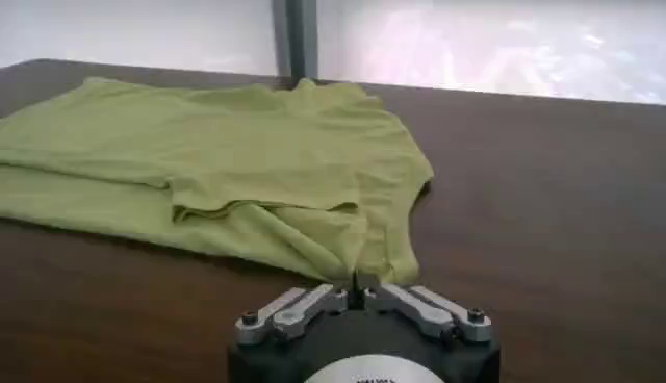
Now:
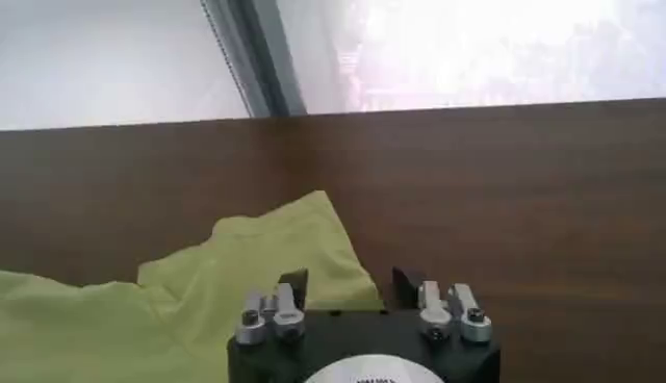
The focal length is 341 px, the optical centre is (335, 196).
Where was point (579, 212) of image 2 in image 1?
[472, 126]
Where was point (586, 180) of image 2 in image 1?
[480, 118]
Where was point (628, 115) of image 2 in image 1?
[509, 101]
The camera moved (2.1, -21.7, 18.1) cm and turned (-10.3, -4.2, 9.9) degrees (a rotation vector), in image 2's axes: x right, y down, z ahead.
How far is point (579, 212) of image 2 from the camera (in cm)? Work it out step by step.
Same point in image 1: (472, 126)
Lens distortion: small
Without the rotation = (472, 126) rotated by (10.3, 4.2, -9.9) degrees = (491, 28)
Parallax in y = 28 - 212 = -184 px
Pixels from centre = 28 - 196 = -168 px
Depth = (focal length · move down - pixels from centre · move ahead) / parallax = (341 · (-21.7) - (-168) · 18.1) / (-184) = (-7399.7 - (-3040.8)) / (-184) = -4358.9 / (-184) = 23.7 cm
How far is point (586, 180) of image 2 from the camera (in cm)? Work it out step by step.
Same point in image 1: (480, 118)
Lens distortion: small
Without the rotation = (480, 118) rotated by (10.3, 4.2, -9.9) degrees = (499, 17)
Parallax in y = 17 - 180 = -163 px
Pixels from centre = 17 - 196 = -179 px
Depth = (focal length · move down - pixels from centre · move ahead) / parallax = (341 · (-21.7) - (-179) · 18.1) / (-163) = (-7399.7 - (-3239.9)) / (-163) = -4159.8 / (-163) = 25.5 cm
